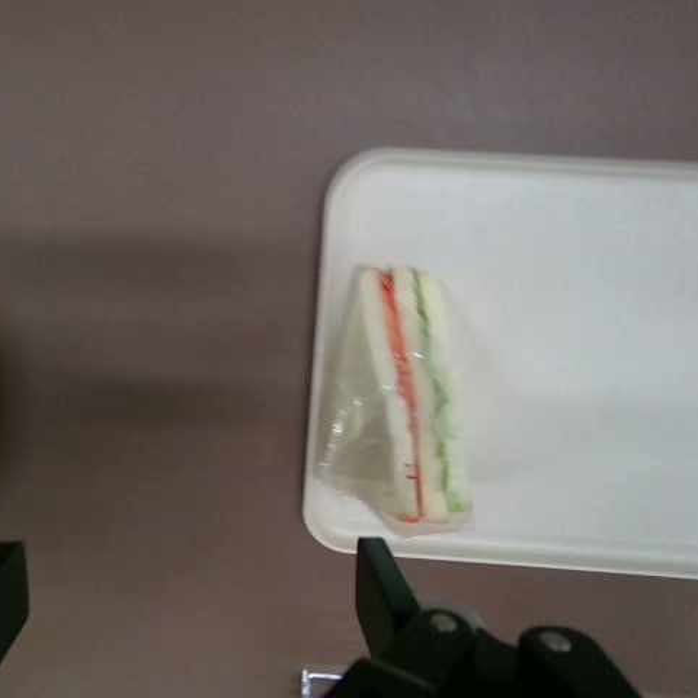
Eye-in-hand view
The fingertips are 212 millimetres off the table.
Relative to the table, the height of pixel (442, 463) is 84 millimetres.
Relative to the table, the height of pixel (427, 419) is 67 millimetres.
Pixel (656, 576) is 0 millimetres above the table.
